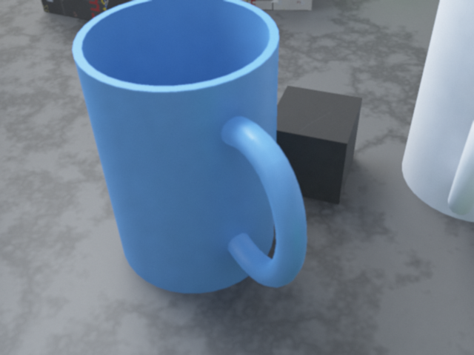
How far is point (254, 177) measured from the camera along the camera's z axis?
19.7 cm

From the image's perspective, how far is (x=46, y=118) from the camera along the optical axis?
1.060 feet

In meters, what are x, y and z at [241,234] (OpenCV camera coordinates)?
(0.002, 0.022, 0.211)

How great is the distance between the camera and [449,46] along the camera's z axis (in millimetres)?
216

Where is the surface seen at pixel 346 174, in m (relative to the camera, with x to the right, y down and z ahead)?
(0.055, -0.002, 0.271)

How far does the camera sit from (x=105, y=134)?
182 mm

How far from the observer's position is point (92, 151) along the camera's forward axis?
0.979 feet

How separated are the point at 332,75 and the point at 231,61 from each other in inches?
5.72

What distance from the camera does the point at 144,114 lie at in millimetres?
166

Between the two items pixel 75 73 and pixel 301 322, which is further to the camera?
pixel 75 73

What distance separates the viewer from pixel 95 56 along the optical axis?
198 mm

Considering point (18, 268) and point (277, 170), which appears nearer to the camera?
point (277, 170)

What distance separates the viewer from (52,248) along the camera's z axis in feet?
0.81

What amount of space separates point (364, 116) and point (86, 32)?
0.592 feet

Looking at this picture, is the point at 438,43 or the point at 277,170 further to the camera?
the point at 438,43

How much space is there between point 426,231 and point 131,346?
0.14 meters

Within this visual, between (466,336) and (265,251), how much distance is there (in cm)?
8.6
